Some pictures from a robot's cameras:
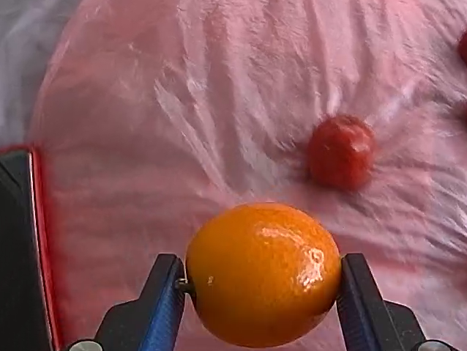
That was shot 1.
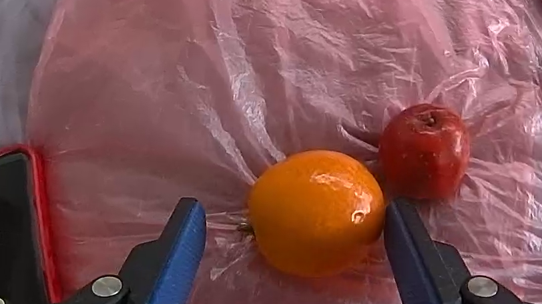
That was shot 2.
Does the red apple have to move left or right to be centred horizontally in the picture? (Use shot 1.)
left

